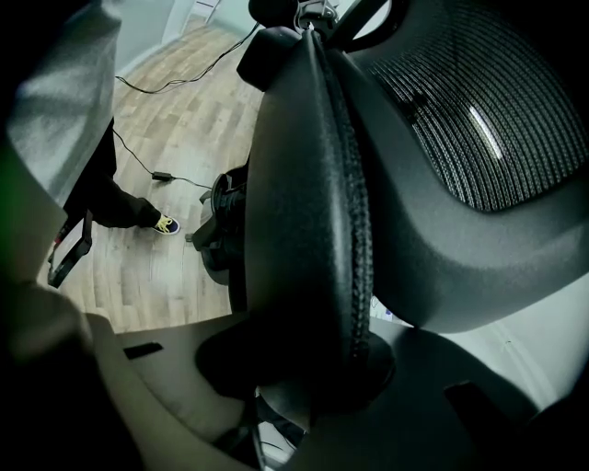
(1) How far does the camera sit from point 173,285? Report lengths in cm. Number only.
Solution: 66.1
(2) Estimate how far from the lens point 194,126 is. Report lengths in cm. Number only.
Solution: 79.3
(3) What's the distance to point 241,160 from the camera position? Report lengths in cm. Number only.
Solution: 108.8
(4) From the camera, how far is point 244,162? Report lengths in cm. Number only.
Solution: 110.7
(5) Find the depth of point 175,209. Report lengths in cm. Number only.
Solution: 72.4
